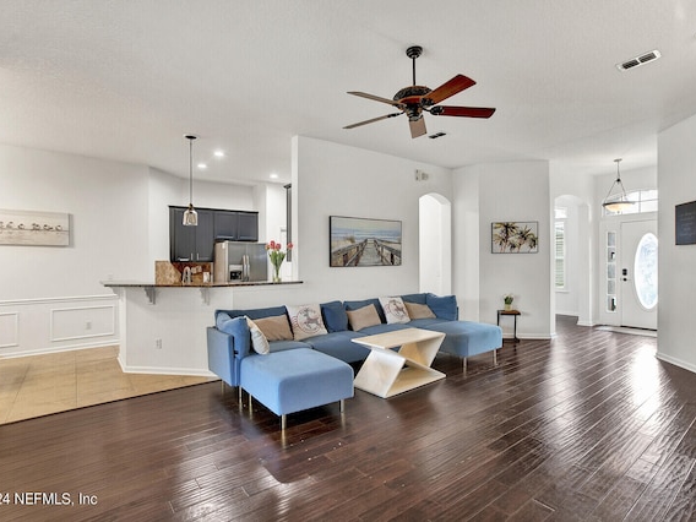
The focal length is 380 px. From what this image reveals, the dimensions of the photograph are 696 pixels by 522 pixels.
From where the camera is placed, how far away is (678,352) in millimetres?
4766

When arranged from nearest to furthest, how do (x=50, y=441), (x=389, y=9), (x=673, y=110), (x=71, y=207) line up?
(x=389, y=9) < (x=50, y=441) < (x=673, y=110) < (x=71, y=207)

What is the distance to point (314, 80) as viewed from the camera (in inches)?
139

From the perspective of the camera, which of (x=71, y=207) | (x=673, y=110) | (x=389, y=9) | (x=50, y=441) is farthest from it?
(x=71, y=207)

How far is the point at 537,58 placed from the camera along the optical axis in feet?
10.3

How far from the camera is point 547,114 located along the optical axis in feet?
14.4

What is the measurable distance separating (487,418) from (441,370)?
1482 mm

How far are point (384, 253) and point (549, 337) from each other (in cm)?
324

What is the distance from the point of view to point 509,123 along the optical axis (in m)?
4.67

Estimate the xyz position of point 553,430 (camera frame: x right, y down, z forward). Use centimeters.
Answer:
(165, 136, 305)

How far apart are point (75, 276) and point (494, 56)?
6.47 meters

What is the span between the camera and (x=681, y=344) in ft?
15.4

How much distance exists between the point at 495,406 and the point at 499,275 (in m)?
3.51

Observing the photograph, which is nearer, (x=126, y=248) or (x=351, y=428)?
(x=351, y=428)

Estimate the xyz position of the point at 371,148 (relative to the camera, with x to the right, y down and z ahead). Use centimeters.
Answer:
(36, -168, 575)

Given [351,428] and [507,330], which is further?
[507,330]

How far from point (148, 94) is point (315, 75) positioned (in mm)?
1740

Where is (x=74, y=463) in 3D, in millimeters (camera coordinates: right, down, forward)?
(-1865, 1384, 2672)

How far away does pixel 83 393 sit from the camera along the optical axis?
4.05m

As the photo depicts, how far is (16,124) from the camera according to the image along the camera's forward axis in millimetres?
4708

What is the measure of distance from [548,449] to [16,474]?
11.8 ft

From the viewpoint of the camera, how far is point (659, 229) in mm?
5121

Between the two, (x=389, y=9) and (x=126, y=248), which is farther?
(x=126, y=248)
